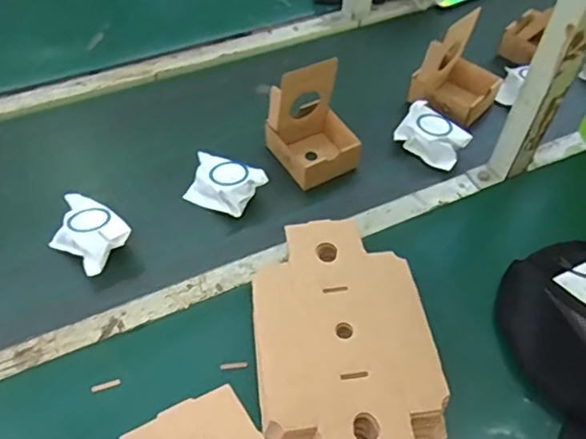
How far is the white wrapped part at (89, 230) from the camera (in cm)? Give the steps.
Edge pixels: (63, 196), (125, 243)
Actual size ≈ 10.1 cm
Size in pixels = √((125 - 63)² + (243 - 196)²) = 78 px
Focal length ≈ 560 px
Depth = focal length × actual size / size in pixels = 560 × 10.1 / 78 = 72.5 cm
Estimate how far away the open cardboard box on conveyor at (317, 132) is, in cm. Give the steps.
Edge pixels: (293, 70), (324, 182)
Actual size ≈ 16.7 cm
Size in pixels = √((324 - 293)² + (182 - 70)²) = 116 px
Depth = focal length × actual size / size in pixels = 560 × 16.7 / 116 = 80.6 cm
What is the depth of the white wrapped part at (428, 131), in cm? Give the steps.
Edge pixels: (400, 122), (456, 162)
Actual size ≈ 10.6 cm
Size in pixels = √((456 - 400)² + (162 - 122)²) = 69 px
Depth = focal length × actual size / size in pixels = 560 × 10.6 / 69 = 86.0 cm
